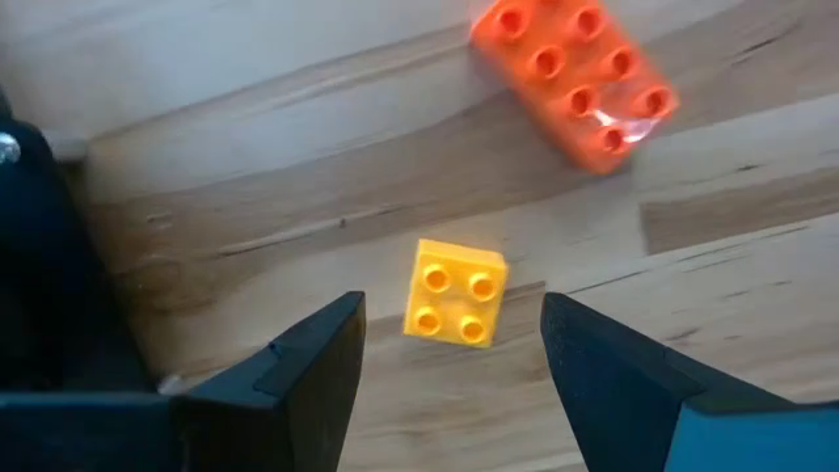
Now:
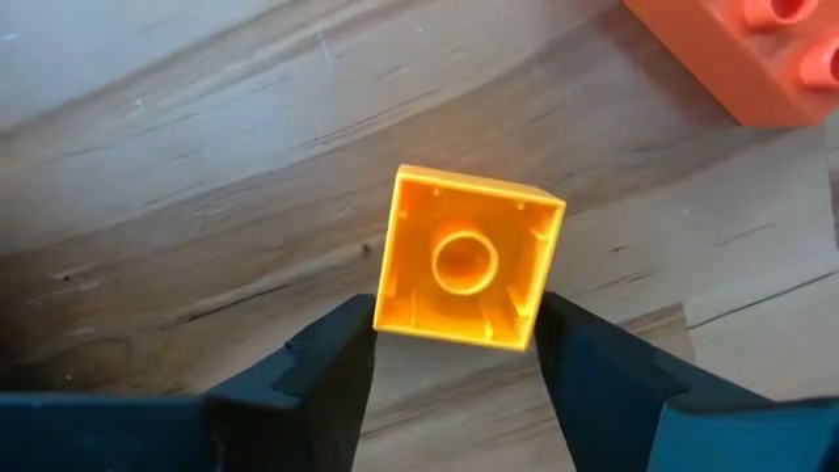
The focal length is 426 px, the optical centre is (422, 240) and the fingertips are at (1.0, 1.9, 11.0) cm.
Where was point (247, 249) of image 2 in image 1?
[268, 214]
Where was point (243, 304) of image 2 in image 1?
[261, 249]
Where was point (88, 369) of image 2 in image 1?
[153, 281]
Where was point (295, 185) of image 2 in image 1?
[303, 177]
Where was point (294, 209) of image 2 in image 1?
[301, 191]
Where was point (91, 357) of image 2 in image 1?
[157, 274]
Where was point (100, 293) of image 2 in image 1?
[170, 232]
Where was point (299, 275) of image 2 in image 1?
[298, 234]
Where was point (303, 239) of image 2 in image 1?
[304, 211]
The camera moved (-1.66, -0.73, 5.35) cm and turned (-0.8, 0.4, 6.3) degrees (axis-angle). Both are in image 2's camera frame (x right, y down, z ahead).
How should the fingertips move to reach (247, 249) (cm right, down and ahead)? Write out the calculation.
In image 1: (268, 214)
Lens distortion: small
Without the rotation = (268, 214) rotated by (0.8, -0.4, -6.3) degrees = (262, 225)
Shift in y = 225 − 249 = -24 px
Pixels from centre = 225 − 240 = -15 px
Depth = (focal length × move down − pixels from centre × move ahead) ÷ shift = (426 × (-0.73) − (-15) × 5.35) ÷ (-24) = (-310.98 − (-80.25)) ÷ (-24) = -230.73 ÷ (-24) = 9.6 cm
Right of the camera = (x − centre x) × depth ÷ focal length = (247 − 422) × 9.6 ÷ 426 = -3.9 cm
Down from the camera = (y − centre y) × depth ÷ focal length = (249 − 240) × 9.6 ÷ 426 = 0.2 cm
From the fingertips = (right, down, depth) − fingertips = (-3.9, 0.2, 9.6) − (1.0, 1.9, 11.0) = (-4.9, -1.7, -1.4) cm
Between the fingers? no
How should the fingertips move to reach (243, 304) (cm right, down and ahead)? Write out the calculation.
In image 1: (261, 249)
Lens distortion: small
Without the rotation = (261, 249) rotated by (0.8, -0.4, -6.3) degrees = (259, 261)
Shift in y = 261 − 304 = -43 px
Pixels from centre = 261 − 240 = 21 px
Depth = (focal length × move down − pixels from centre × move ahead) ÷ shift = (426 × (-0.73) − 21 × 5.35) ÷ (-43) = (-310.98 − 112.35) ÷ (-43) = -423.33 ÷ (-43) = 9.8 cm
Right of the camera = (x − centre x) × depth ÷ focal length = (243 − 422) × 9.8 ÷ 426 = -4.1 cm
Down from the camera = (y − centre y) × depth ÷ focal length = (304 − 240) × 9.8 ÷ 426 = 1.5 cm
From the fingertips = (right, down, depth) − fingertips = (-4.1, 1.5, 9.8) − (1.0, 1.9, 11.0) = (-5.1, -0.4, -1.2) cm
Between the fingers? no
